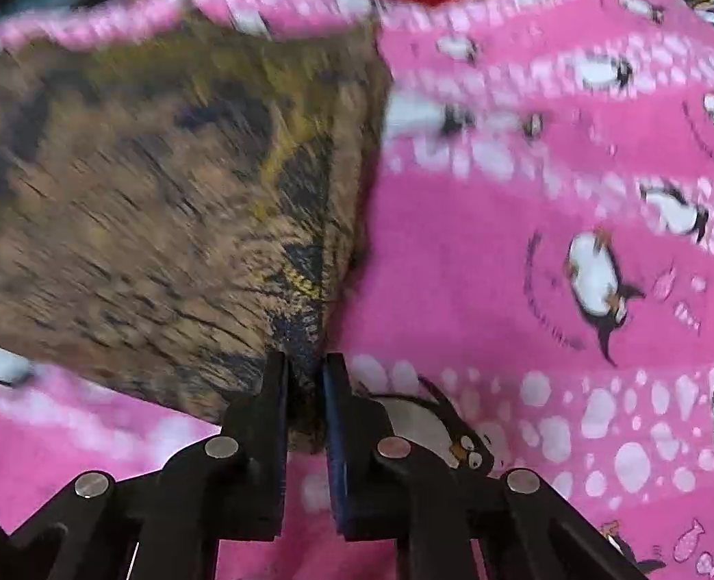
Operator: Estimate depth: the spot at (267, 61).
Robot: Roughly 15.7 cm
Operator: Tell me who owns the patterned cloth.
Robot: Can't tell from the photo.
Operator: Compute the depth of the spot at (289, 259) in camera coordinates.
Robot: Roughly 13.0 cm
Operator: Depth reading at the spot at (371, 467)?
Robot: Roughly 7.7 cm
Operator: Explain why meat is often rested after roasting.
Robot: Resting lets the juices settle so that less liquid runs out when the meat is cut.
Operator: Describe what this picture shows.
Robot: A black two-fingered gripper is at the edge of a folded brown, dark and yellow patterned cloth, above pink fabric printed with penguins and white spots.
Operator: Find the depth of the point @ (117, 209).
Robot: Roughly 13.8 cm
